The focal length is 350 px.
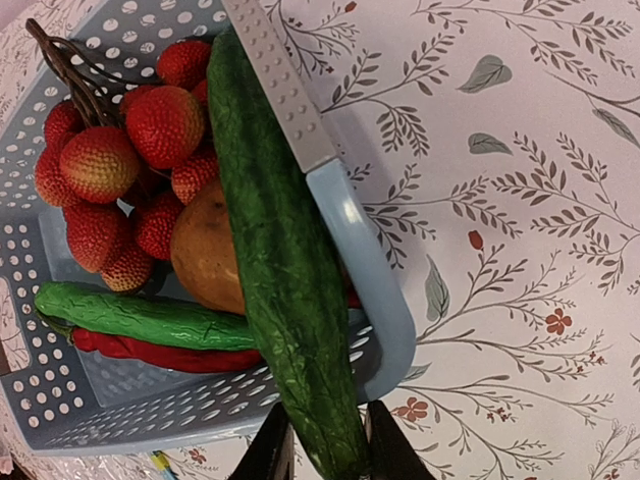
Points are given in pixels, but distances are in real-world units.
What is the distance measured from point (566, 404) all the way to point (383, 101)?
19.5cm

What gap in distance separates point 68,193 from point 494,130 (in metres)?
0.219

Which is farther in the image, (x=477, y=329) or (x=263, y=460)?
(x=477, y=329)

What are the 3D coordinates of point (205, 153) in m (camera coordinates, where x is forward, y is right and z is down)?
(0.158, -0.055, -0.042)

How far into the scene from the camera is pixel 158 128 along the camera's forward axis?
0.132 metres

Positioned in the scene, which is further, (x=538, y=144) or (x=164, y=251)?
(x=164, y=251)

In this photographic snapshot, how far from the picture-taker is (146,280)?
0.194 m

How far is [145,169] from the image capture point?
16.3 cm

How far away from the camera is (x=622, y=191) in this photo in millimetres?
134

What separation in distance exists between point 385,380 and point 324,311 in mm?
28

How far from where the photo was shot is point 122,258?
7.00 inches

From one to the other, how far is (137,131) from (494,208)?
0.560ft

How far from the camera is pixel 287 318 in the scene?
8.2 cm

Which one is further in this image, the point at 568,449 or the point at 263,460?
the point at 568,449

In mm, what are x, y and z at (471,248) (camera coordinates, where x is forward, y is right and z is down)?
(160, 74, 4)

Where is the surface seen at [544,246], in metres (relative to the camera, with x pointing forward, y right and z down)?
(0.149, 0.112, 0.003)

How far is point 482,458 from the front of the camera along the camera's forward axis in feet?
0.517

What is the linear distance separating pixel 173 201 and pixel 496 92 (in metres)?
0.179

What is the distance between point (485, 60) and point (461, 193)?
75 mm

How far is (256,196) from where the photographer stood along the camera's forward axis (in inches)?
3.65

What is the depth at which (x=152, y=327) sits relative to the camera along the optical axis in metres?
0.169
